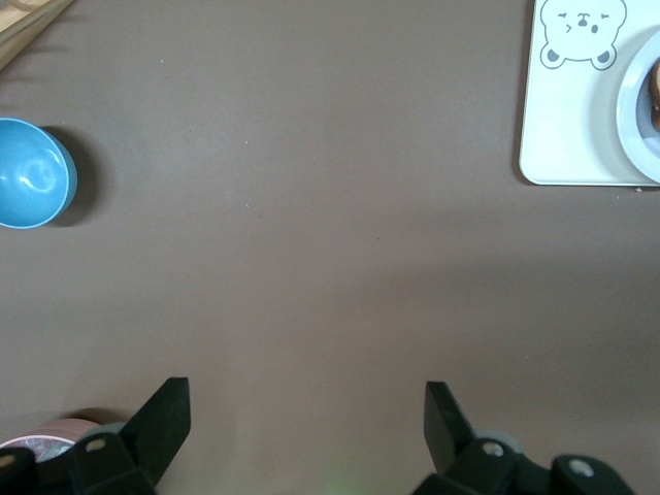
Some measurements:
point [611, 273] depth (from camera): 59.3 centimeters
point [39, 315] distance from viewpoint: 57.7 centimeters
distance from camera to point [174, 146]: 54.0 centimeters
